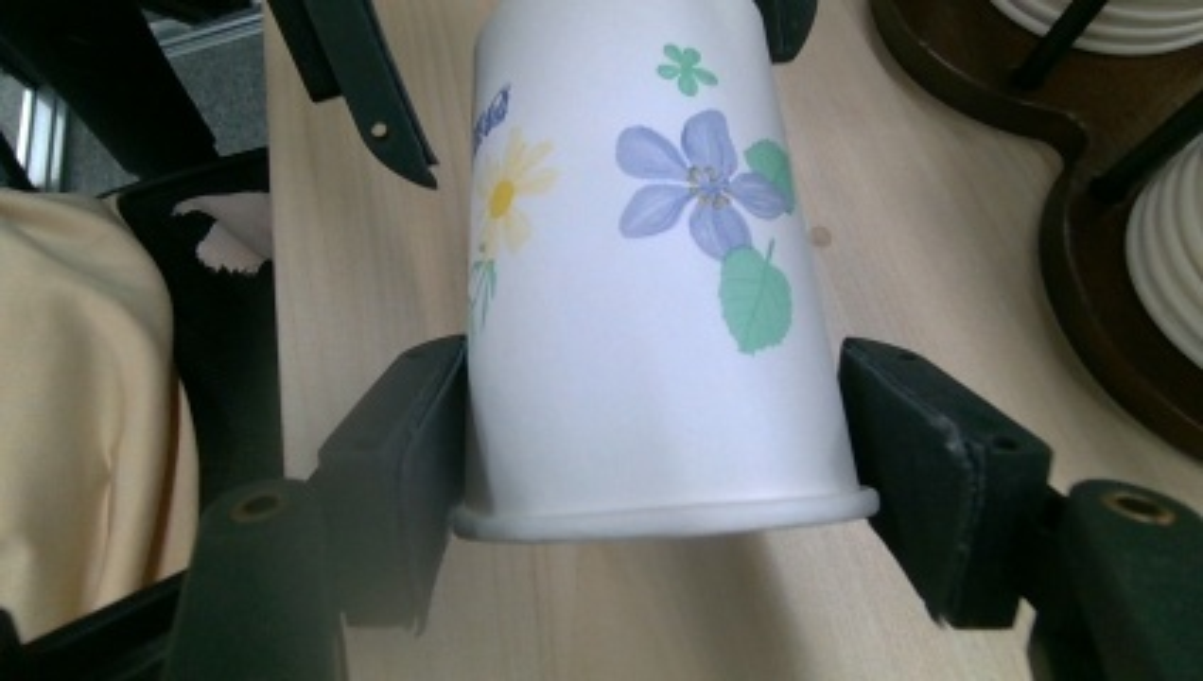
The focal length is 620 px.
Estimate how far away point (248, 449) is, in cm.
23.1
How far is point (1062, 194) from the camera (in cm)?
15.5
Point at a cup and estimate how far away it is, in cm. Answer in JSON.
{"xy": [639, 285], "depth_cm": 6.5}
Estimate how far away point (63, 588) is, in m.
0.175
